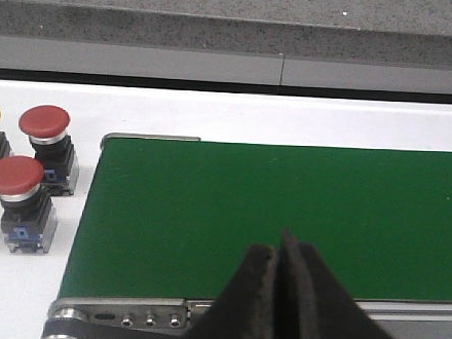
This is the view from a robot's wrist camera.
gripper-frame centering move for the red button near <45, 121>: Left by 7.2 inches, down by 1.6 inches.
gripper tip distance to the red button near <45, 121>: 14.0 inches.
